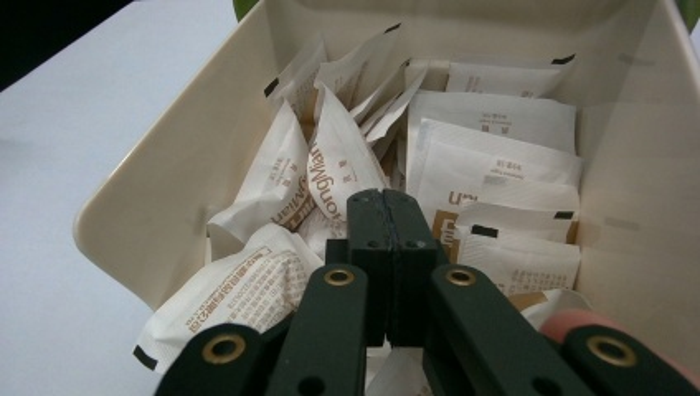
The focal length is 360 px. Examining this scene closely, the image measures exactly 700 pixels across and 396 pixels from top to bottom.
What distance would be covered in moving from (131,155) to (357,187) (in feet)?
0.213

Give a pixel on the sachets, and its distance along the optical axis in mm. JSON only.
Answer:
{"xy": [331, 177], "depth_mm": 130}

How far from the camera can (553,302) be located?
0.080m

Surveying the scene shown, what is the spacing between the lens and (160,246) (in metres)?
0.112

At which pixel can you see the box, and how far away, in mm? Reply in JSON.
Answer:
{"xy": [165, 198], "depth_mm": 110}

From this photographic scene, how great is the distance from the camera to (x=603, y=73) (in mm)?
125

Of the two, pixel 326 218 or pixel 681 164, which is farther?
pixel 326 218

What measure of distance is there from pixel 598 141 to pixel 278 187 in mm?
113

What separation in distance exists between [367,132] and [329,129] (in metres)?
0.017

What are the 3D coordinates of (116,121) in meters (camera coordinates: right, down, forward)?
(-0.217, -0.071, 0.332)

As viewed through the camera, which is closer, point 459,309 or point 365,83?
point 459,309

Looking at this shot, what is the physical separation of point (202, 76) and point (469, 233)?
0.099m

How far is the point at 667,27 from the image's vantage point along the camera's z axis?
9.0 centimetres

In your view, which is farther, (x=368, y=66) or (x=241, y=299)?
(x=368, y=66)

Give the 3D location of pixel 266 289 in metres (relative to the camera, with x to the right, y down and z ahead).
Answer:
(-0.025, 0.028, 0.109)

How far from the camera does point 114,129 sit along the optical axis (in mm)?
324

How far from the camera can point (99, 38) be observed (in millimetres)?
471

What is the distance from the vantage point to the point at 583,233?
0.118 m

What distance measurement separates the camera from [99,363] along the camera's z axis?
18.5 cm
